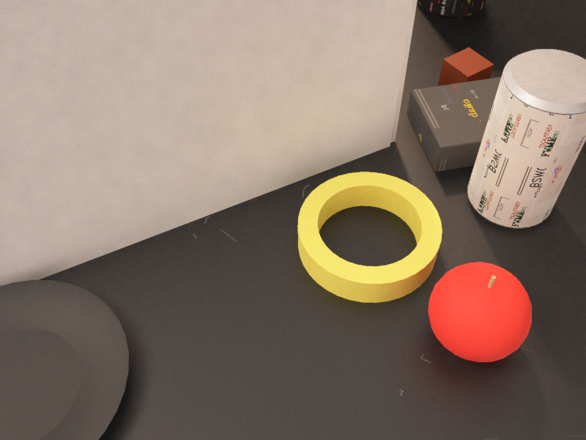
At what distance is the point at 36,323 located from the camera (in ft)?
1.37

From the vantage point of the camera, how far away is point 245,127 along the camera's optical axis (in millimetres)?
435

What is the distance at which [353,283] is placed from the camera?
0.41 metres

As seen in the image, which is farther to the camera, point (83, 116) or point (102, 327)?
point (102, 327)

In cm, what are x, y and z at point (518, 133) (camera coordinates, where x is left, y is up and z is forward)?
(-14.9, 5.7, 40.2)

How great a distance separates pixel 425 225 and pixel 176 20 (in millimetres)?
222

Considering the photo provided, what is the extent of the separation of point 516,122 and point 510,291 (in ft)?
0.37

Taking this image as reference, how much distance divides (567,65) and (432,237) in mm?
144

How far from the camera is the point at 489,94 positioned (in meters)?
0.53

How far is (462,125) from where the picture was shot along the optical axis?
1.653ft

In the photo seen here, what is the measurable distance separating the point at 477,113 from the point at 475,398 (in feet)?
0.80

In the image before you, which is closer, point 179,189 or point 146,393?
point 146,393

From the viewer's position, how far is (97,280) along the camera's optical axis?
0.45 metres

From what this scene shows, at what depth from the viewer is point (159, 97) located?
383 millimetres

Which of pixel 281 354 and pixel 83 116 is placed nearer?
pixel 83 116

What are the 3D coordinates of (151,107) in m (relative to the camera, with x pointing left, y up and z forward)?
(0.090, 0.071, 0.385)

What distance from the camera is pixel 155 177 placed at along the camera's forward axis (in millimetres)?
429
